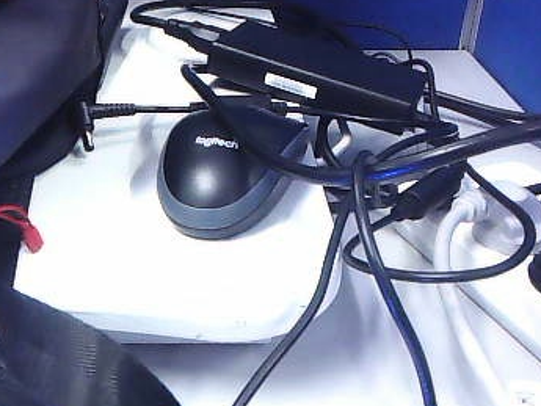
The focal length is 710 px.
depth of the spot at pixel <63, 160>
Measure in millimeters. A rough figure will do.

363mm

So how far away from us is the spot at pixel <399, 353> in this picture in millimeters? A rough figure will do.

341mm

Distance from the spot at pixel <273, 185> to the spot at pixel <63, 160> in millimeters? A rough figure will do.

121mm

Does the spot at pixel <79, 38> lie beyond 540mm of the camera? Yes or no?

no

